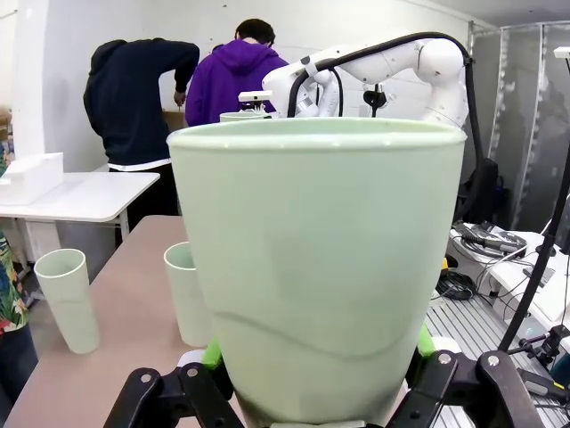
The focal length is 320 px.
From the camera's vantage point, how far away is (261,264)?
6.6 centimetres

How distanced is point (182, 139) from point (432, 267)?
0.215ft

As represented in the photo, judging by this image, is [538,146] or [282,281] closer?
[282,281]

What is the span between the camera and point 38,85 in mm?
1290

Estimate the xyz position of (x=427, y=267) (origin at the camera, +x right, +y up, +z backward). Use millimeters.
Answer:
(33, -11, -72)

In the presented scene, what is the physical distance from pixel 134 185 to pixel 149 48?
2.291 ft

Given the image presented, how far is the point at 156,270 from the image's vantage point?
0.704 meters

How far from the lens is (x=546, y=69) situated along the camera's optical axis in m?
2.111

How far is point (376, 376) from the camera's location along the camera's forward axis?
83 millimetres

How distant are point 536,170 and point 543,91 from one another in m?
0.794

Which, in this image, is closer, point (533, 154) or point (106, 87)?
point (106, 87)

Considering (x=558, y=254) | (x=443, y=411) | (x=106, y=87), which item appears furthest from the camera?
(x=106, y=87)

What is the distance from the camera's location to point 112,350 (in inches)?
17.90

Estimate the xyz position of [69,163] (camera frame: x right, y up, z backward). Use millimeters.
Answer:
(-1421, 371, -1745)

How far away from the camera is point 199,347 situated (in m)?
0.497

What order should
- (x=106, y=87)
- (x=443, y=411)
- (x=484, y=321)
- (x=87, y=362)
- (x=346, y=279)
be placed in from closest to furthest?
(x=346, y=279)
(x=87, y=362)
(x=443, y=411)
(x=484, y=321)
(x=106, y=87)

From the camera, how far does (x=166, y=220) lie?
0.966 meters

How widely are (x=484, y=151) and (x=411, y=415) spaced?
3.925m

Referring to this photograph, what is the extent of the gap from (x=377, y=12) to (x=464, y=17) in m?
1.226

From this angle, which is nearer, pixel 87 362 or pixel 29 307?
pixel 87 362

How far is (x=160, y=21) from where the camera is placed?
2797mm

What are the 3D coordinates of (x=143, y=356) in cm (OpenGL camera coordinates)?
(-23.4, -22.1, -46.0)

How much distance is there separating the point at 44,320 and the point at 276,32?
3318 mm
